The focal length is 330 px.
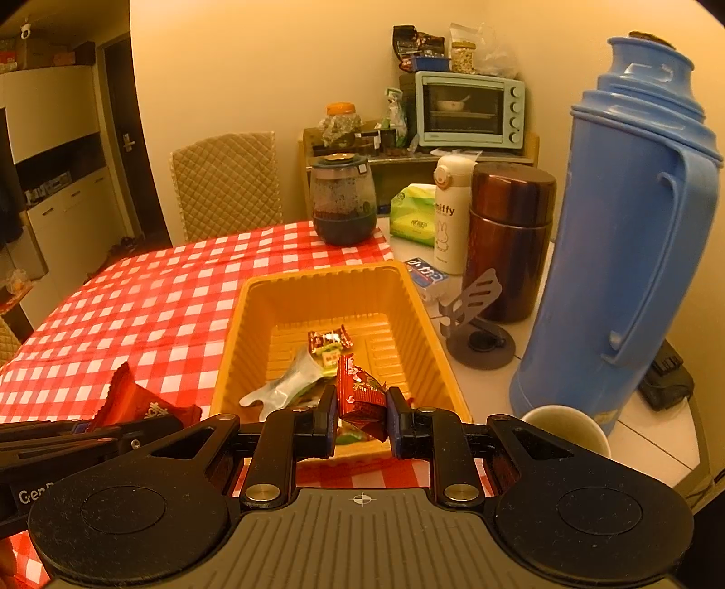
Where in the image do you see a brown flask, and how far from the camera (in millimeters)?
[509, 239], 367 millimeters

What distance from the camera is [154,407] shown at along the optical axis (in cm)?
14.8

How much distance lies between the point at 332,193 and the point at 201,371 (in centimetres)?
37.3

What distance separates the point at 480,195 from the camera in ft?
1.23

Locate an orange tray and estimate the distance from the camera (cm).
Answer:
(421, 317), 35.0 cm

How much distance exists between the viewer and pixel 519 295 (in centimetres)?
40.5

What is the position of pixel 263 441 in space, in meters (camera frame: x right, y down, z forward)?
(-0.024, 0.031, 0.076)

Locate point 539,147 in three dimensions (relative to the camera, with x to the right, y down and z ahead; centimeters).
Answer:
(69.3, -64.4, 106.8)

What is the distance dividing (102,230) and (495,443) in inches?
131.08

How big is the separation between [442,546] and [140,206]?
3667 mm

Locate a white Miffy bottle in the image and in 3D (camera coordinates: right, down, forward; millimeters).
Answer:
(448, 212), at (129, -149, 476)

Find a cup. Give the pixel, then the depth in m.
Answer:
(564, 426), 0.237 m

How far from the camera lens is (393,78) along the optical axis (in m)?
1.20

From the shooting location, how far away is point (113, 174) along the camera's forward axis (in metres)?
2.36

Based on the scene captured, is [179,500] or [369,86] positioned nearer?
[179,500]

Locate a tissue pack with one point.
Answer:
(415, 212)

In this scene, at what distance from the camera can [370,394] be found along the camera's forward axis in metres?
0.13

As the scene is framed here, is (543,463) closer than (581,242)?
Yes

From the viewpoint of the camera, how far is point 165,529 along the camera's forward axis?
0.135ft

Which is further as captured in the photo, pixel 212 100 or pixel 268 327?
pixel 212 100

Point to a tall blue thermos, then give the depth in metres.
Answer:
(635,226), 0.152 metres

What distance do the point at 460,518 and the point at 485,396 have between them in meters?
0.32

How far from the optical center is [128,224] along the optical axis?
2.68 metres
